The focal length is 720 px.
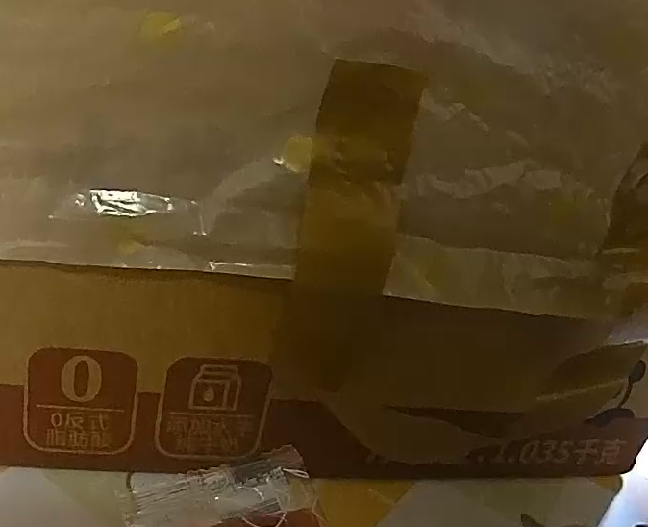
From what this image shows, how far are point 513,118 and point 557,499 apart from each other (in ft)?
0.558

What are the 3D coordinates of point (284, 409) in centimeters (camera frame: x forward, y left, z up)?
(24.3, 1.4, -5.0)

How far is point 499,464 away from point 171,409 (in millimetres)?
140

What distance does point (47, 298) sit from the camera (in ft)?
0.667

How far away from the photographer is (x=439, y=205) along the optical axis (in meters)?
0.218

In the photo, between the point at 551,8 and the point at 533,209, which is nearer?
the point at 551,8

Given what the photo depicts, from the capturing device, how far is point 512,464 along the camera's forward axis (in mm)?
288

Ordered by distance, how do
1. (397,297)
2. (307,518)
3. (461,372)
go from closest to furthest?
(307,518) → (397,297) → (461,372)

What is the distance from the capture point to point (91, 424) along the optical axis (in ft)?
0.745

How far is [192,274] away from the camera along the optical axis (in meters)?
0.211

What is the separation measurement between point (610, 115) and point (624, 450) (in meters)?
0.165

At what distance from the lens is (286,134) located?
19.8 centimetres

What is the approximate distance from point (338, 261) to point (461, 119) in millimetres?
56

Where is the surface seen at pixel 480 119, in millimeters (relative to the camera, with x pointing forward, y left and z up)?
(210, -47, 44)

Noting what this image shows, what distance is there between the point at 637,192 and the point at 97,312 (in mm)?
185

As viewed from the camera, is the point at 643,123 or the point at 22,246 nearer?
the point at 22,246

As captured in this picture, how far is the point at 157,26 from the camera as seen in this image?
0.578 feet

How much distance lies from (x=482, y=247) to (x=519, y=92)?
51mm

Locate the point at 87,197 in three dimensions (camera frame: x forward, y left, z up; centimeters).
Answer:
(19.2, 6.5, 2.0)

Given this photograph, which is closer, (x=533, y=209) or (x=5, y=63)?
(x=5, y=63)

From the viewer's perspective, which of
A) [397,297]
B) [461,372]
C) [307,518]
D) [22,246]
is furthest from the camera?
[461,372]

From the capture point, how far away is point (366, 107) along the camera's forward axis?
20.0 centimetres

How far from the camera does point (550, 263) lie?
0.784 feet
